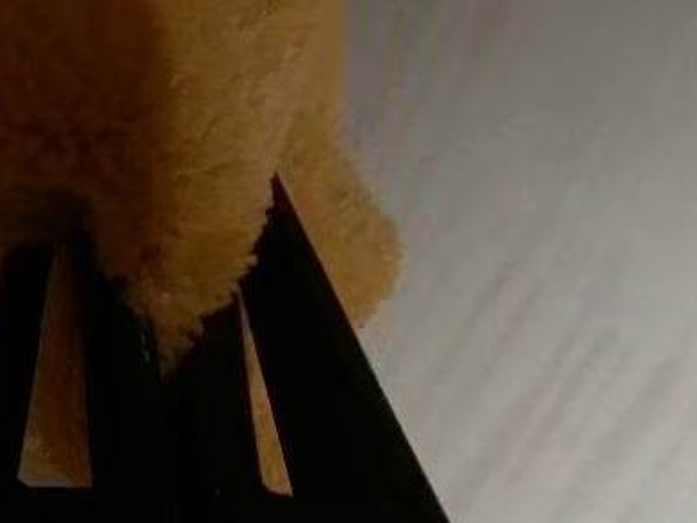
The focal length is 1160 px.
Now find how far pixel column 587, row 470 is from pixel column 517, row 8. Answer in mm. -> 124mm
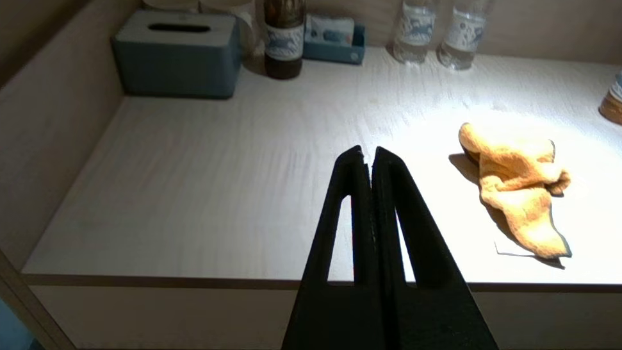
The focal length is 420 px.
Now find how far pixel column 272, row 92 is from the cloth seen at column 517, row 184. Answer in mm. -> 388mm
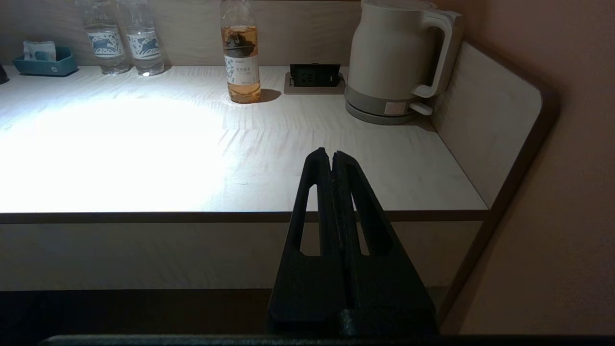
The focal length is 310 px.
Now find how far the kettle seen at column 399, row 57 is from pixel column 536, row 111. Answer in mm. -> 227mm
